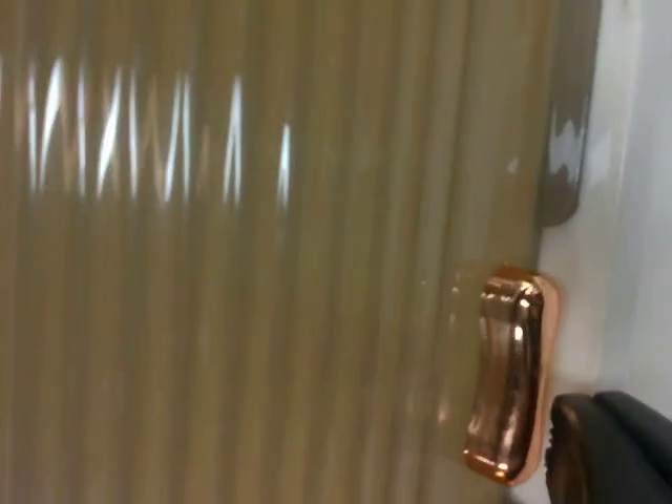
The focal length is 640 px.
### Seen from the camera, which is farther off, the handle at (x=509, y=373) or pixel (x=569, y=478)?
The farther one is the handle at (x=509, y=373).

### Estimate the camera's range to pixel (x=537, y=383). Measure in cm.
That's 13.0 centimeters.

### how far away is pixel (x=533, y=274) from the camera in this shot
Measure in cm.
Roughly 13.4 centimeters from the viewpoint.

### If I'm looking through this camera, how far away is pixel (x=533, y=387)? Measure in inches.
It's 5.1 inches away.

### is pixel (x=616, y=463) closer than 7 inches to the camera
Yes

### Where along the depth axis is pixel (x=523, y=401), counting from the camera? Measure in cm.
Approximately 13.0 centimeters.

